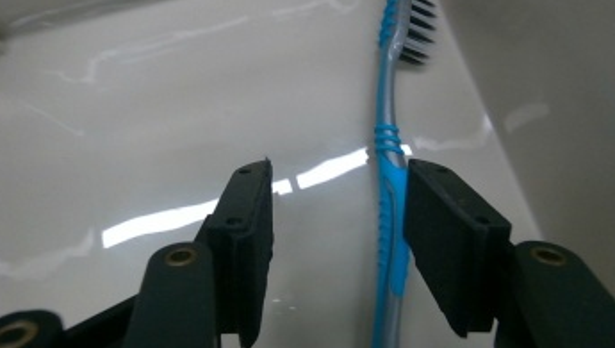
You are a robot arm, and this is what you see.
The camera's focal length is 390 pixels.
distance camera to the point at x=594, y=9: 8.8 centimeters
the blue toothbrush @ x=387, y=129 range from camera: 12.9 centimeters
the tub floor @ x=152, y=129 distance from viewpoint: 13.3 centimeters
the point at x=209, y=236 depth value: 7.1 centimeters
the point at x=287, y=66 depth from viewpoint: 13.8 centimeters
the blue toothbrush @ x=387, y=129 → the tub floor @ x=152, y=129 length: 8.0 centimeters
